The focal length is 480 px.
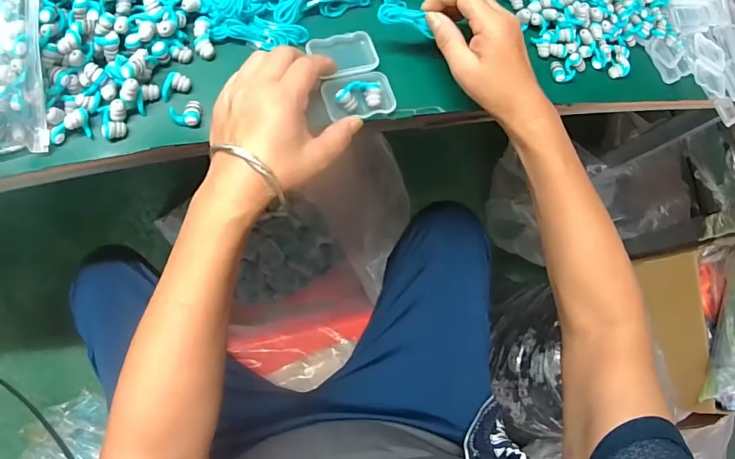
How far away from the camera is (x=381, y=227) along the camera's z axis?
649 millimetres

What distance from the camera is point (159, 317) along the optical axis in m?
0.283

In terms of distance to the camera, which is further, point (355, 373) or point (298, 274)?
point (298, 274)

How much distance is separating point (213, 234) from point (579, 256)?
0.269 meters

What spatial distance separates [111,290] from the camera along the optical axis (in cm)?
48.5

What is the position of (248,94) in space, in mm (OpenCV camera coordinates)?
(-80, -92, 311)

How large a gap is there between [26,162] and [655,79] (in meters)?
0.644

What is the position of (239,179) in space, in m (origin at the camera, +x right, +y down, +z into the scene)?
(-0.082, -0.033, 0.303)

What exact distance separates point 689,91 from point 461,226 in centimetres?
35.8

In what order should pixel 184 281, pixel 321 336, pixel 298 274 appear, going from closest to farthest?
pixel 184 281 → pixel 321 336 → pixel 298 274

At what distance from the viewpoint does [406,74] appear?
388mm

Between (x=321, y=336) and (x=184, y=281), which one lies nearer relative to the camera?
(x=184, y=281)

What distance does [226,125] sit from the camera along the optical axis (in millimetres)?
316

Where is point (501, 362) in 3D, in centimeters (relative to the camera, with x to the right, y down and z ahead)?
(29.4, 28.6, 99.0)

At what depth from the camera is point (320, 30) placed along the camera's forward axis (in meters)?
0.374

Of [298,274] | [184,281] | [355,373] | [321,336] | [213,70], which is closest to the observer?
[184,281]

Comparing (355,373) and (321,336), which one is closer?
(355,373)

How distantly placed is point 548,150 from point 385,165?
305 mm

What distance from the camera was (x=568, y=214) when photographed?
34.7cm

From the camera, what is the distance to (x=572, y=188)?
0.345 metres

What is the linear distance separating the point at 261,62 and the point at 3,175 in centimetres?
22.5

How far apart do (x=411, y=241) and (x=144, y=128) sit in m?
0.364

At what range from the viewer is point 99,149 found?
317 millimetres
